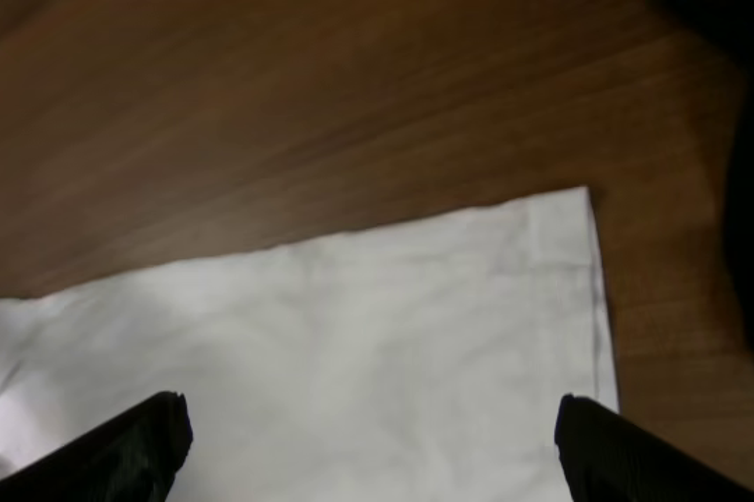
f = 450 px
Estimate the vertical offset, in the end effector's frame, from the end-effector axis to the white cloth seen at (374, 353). Down by 4 in
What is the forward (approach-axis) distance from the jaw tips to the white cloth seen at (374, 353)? 6 in
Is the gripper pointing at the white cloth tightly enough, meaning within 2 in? No
